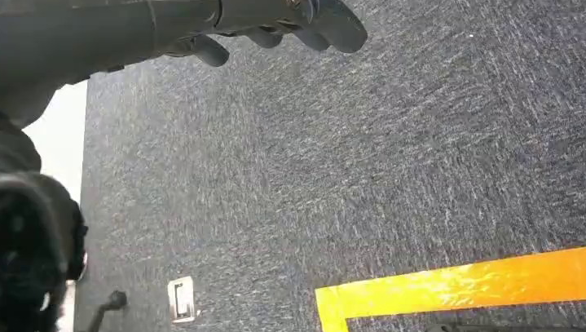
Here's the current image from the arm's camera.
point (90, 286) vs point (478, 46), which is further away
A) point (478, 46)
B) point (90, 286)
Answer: B
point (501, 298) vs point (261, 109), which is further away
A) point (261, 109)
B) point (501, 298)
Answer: A
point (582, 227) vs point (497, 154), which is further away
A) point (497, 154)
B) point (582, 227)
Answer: A
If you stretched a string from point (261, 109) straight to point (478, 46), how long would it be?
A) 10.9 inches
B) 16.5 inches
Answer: B
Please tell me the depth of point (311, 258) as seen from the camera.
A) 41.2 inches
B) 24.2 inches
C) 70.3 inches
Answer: B
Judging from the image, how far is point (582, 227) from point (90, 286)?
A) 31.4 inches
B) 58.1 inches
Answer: B
